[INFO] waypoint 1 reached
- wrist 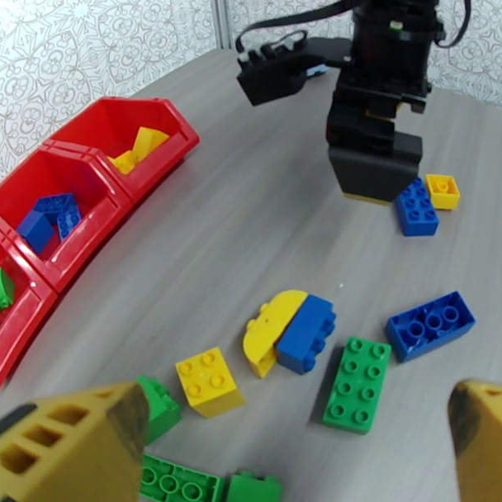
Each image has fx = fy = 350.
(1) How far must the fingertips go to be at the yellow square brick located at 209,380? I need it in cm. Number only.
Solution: 12.5
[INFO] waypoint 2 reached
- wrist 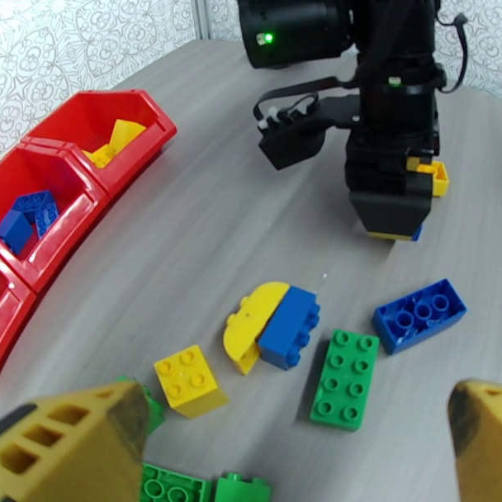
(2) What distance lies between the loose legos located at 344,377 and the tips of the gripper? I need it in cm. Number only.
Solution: 12.1
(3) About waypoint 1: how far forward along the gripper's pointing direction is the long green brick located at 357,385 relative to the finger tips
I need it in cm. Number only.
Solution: 8.3
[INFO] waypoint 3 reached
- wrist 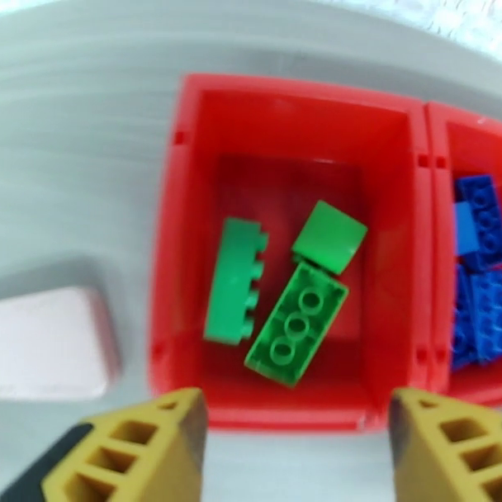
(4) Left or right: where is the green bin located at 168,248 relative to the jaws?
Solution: left
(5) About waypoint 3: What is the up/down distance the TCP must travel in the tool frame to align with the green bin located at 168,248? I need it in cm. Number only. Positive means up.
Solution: 2.0
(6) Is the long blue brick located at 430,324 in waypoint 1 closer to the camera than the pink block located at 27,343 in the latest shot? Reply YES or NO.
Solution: NO.
